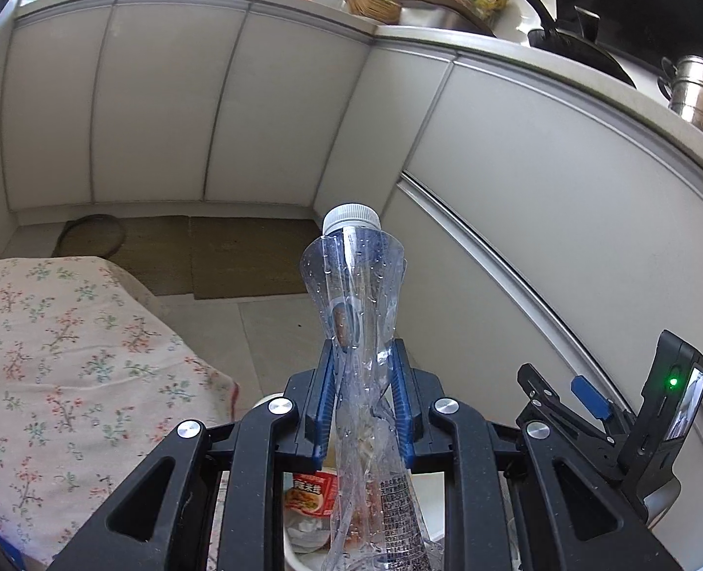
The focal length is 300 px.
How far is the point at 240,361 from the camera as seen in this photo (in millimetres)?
625

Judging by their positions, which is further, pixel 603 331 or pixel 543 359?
pixel 543 359

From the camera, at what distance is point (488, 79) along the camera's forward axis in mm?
434

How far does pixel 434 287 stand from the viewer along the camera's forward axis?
0.61 m

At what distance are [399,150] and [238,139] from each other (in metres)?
0.49

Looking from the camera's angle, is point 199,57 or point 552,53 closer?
point 552,53

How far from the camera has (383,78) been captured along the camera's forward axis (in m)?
0.69

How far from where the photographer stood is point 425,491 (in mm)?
336

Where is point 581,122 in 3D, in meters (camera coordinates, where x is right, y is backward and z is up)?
(0.347, -0.307, 0.247)

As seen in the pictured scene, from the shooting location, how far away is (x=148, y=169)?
71.2cm

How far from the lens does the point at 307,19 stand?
1.944 feet

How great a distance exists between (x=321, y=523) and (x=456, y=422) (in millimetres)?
455

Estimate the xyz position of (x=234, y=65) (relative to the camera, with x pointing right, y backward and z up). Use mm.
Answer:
(-332, -620, 597)

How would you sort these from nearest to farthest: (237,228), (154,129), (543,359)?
(543,359) < (154,129) < (237,228)

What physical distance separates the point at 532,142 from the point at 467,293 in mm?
302

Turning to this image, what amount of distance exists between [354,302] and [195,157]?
897mm

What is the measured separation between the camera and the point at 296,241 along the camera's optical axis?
3.383 feet

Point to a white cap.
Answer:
(352,217)
